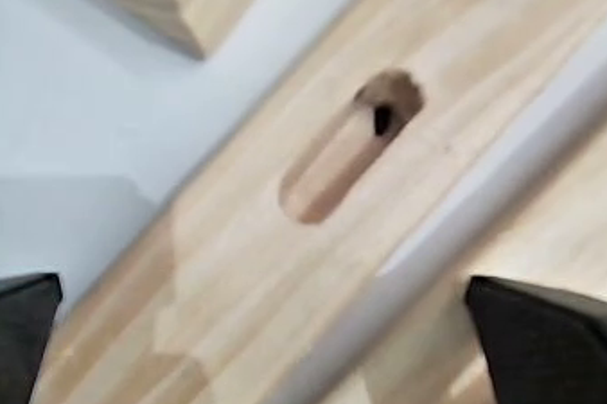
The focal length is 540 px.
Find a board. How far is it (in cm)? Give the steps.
Location: (193, 329)
Opposite edges: (232, 140), (377, 269)
Size in the image = sqrt((377 - 232)^2 + (269 - 140)^2) = 194 px
Real size: about 3.7 cm
Distance = focal length * real size / size in the image = 540 * 3.7 / 194 = 10.3 cm
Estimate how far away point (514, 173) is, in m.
0.111
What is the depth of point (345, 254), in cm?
10.1
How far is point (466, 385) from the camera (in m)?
0.101
